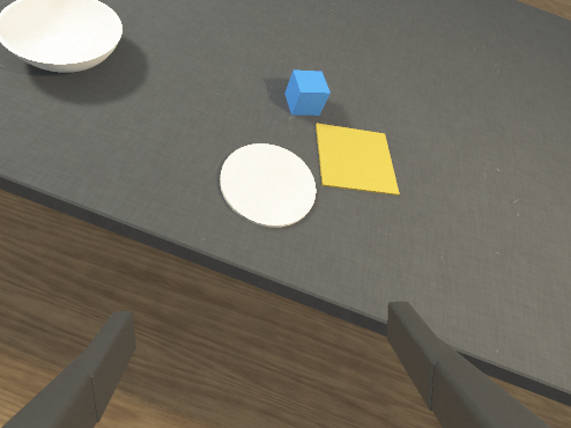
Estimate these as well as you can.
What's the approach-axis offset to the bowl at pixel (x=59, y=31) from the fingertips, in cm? about 31.1 cm
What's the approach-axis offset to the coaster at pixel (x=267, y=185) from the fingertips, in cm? about 22.1 cm
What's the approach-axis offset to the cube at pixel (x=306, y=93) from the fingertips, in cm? about 27.8 cm
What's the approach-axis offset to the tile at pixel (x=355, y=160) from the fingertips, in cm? about 26.8 cm
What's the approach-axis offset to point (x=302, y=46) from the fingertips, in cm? about 39.4 cm
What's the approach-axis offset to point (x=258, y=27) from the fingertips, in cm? about 40.4 cm
